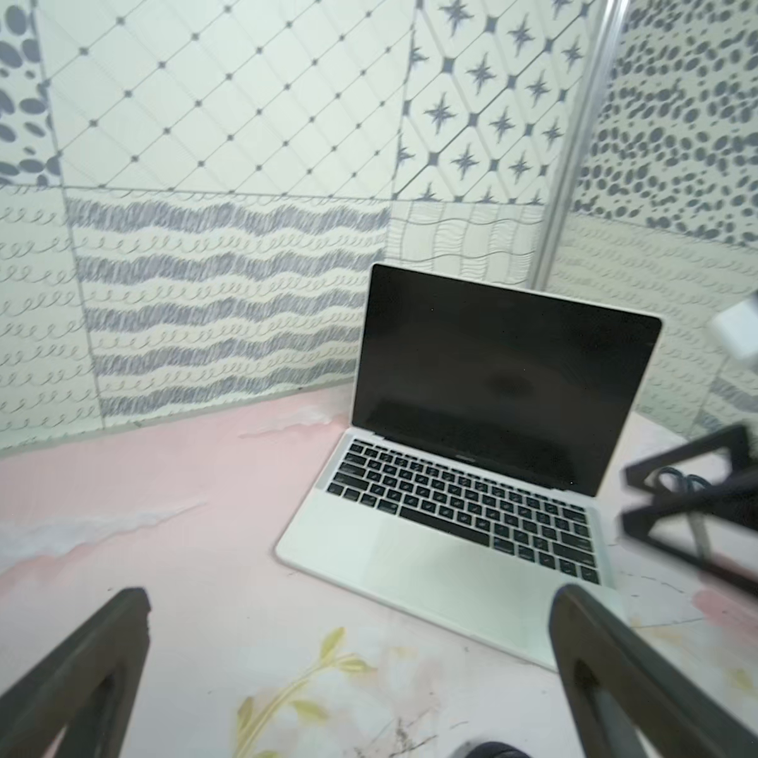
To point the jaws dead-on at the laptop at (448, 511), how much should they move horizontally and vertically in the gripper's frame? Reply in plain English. Aligning the claw with the laptop at (448, 511) in the end effector's frame takes 10.7 cm to the right and 24.8 cm down.
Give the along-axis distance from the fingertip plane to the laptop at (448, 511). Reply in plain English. Only counting the approach direction, the laptop at (448, 511) is forward of the fingertip plane by 28.3 cm.
